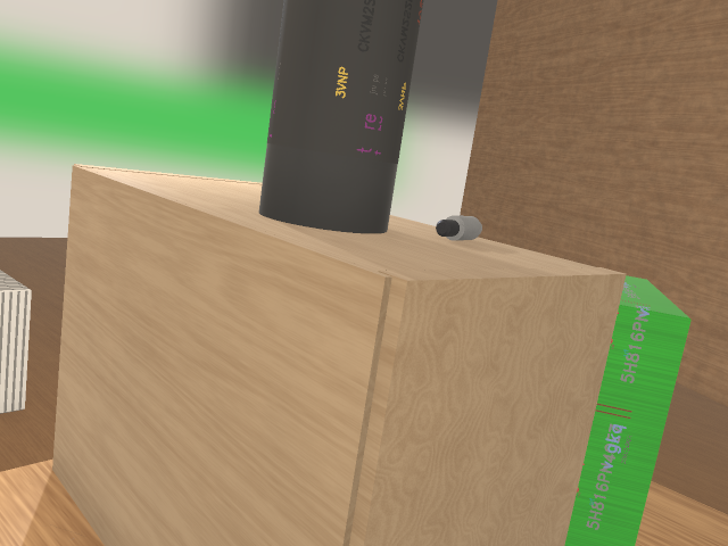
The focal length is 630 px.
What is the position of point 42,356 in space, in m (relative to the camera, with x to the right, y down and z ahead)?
(-1.218, 0.317, 2.472)

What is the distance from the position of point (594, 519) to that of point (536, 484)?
12.6cm

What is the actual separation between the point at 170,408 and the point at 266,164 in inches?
5.90

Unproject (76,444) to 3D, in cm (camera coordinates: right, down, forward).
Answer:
(-21.5, 12.8, 48.7)

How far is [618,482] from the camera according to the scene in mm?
418

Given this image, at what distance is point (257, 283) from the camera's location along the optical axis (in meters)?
0.30

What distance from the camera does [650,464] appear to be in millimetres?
411

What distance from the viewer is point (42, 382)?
2242mm

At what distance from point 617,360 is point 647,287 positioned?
0.12 meters

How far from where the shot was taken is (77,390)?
1.585 feet

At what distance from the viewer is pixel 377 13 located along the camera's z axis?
0.32 m

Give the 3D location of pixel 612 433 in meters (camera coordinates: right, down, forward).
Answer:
(0.166, 0.107, 0.414)

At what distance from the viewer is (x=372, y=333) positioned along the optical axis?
0.24m

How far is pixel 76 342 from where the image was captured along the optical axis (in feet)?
1.59

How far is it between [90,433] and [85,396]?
0.03 metres

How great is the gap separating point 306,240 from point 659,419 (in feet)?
0.89

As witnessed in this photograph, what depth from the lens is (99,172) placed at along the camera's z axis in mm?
463

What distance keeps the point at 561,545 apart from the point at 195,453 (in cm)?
22.1
